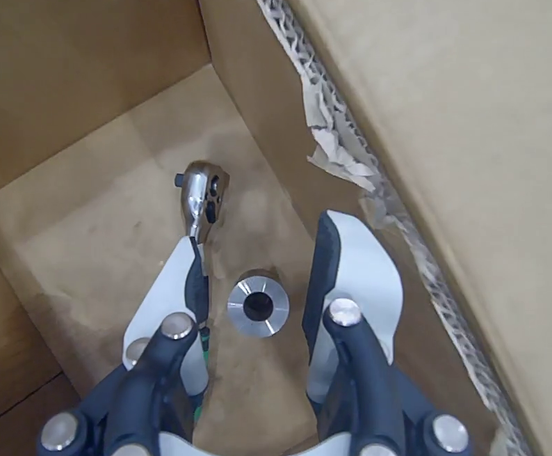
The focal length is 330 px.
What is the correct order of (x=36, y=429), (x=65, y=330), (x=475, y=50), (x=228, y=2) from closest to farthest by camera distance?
(x=475, y=50)
(x=228, y=2)
(x=36, y=429)
(x=65, y=330)

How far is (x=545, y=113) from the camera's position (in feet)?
0.299

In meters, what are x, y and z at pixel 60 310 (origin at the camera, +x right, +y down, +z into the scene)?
(-0.162, 0.064, 0.247)

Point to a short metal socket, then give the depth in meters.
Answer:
[256, 307], 0.215 meters

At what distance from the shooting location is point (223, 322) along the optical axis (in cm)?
25.5

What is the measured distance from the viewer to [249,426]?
25.8 centimetres

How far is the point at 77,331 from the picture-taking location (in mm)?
249

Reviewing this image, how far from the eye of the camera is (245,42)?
0.460 feet

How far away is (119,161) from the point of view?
0.809 ft

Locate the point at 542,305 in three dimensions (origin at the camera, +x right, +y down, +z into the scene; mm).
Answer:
(81, 24, 100)

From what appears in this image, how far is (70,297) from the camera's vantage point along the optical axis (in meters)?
0.248

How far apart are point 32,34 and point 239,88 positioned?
4.24 inches

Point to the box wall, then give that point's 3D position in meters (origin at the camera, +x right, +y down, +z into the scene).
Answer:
[392, 101], at (0.034, -0.036, 0.098)

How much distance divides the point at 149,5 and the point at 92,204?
0.147 m

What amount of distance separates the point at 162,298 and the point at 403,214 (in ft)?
0.253

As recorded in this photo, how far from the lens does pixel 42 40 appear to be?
145 mm

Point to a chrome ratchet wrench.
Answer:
[200,198]

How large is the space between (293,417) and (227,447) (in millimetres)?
56

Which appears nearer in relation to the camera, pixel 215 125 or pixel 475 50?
pixel 475 50

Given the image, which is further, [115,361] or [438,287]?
[115,361]
